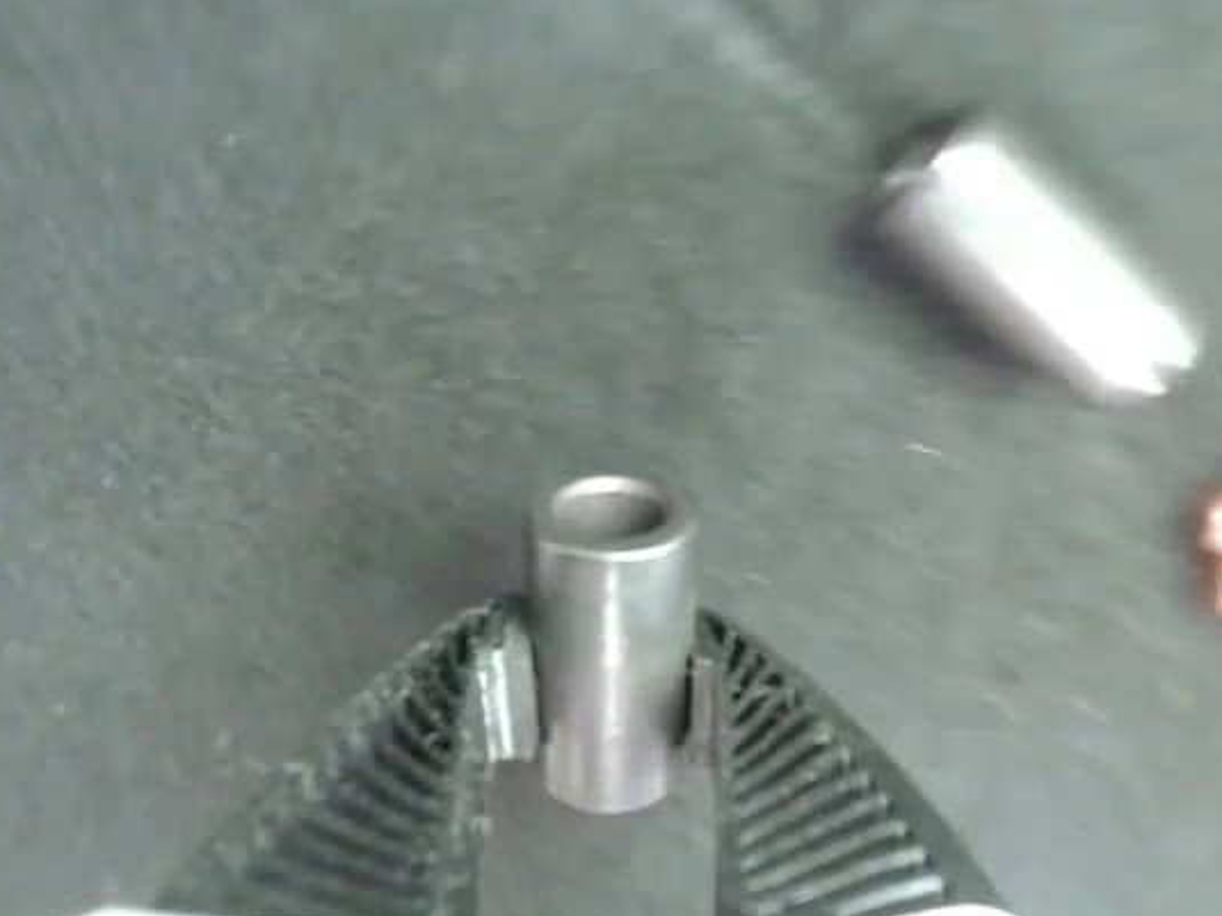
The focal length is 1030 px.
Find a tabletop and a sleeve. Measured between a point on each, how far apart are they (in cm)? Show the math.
Tabletop: at (245, 282), depth ≈ 14.6 cm
Sleeve: at (611, 592), depth ≈ 11.5 cm
Gap in the image plane ≈ 6.5 cm
Depth gap = 14.6 - 11.5 = 3.1 cm
Distance = sqrt(gap in the image plane^2 + depth gap^2) = sqrt(6.5^2 + 3.1^2) = 7.2 cm
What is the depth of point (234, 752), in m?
0.172
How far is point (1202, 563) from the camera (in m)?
0.154
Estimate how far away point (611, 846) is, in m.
0.176
